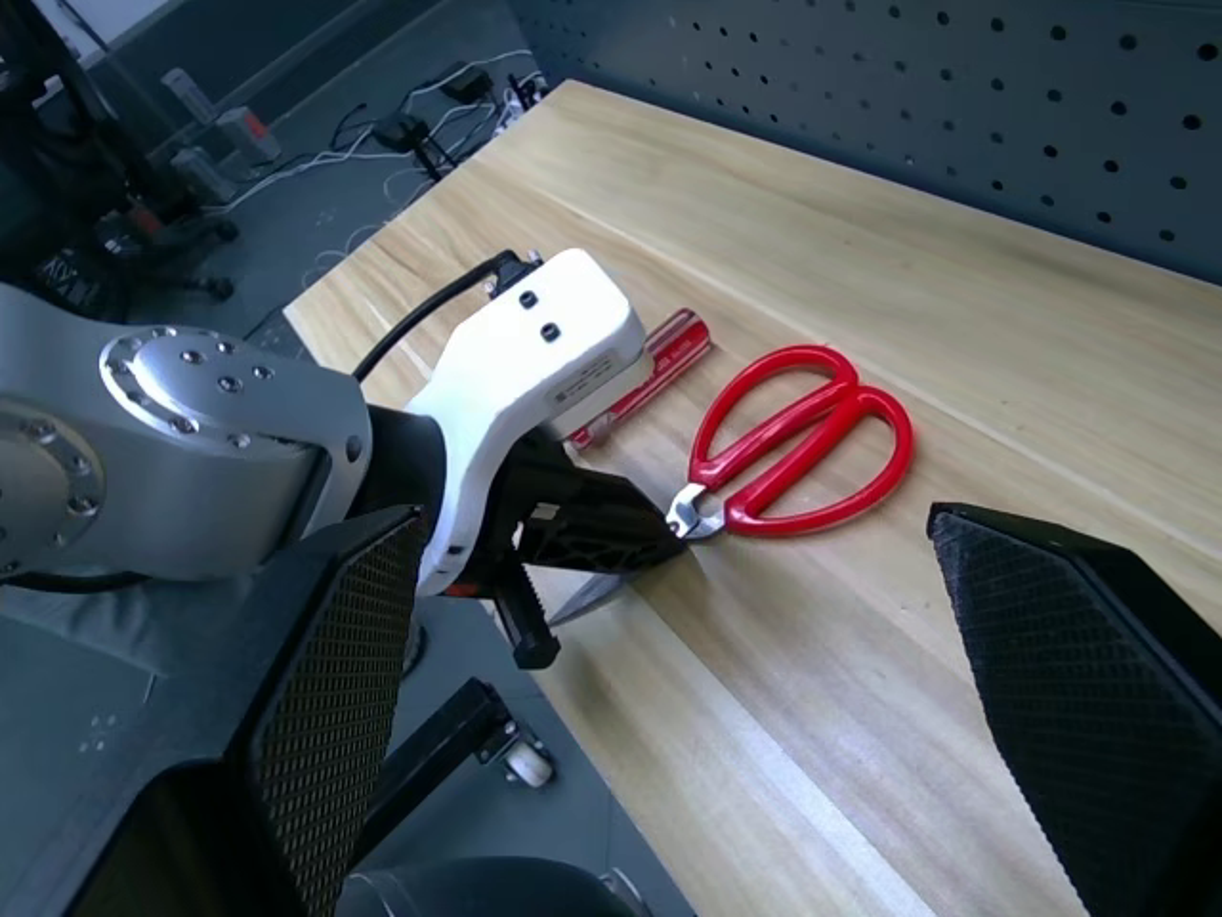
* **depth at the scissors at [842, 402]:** 0.304 meters
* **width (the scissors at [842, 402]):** 0.088 meters
